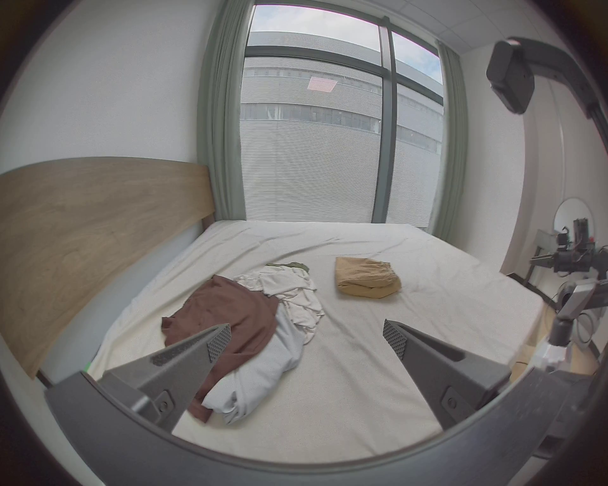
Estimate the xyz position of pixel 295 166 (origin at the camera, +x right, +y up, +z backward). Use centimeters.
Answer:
(-7.4, 68.6, -137.6)

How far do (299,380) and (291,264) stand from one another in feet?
1.397

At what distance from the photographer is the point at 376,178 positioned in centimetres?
153.7

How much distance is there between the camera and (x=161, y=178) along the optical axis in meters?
0.600

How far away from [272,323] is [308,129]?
1.509m

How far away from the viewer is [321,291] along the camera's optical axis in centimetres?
55.9

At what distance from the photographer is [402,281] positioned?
0.612 m

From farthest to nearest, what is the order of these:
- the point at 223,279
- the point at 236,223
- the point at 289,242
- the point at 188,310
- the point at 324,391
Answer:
1. the point at 236,223
2. the point at 289,242
3. the point at 223,279
4. the point at 188,310
5. the point at 324,391

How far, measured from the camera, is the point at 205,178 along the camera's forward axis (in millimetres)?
1090

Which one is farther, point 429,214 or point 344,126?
point 429,214

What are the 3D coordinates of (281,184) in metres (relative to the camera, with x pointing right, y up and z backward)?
(-0.196, 0.531, -1.412)

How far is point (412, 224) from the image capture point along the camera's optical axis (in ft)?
5.424

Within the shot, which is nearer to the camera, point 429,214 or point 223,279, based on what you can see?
point 223,279

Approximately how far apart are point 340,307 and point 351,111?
1.673 metres

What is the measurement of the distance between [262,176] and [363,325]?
4.464 ft

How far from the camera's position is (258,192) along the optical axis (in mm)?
1403

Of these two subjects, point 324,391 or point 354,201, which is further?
point 354,201

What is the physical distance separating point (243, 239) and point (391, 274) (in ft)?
2.637

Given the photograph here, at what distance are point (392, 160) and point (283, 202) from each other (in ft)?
3.694

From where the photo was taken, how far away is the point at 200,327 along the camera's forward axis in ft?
1.011

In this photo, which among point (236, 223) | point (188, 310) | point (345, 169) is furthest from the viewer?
point (345, 169)

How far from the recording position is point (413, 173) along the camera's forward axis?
144.7cm

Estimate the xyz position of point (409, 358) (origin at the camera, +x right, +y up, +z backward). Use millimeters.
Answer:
(51, -56, -60)
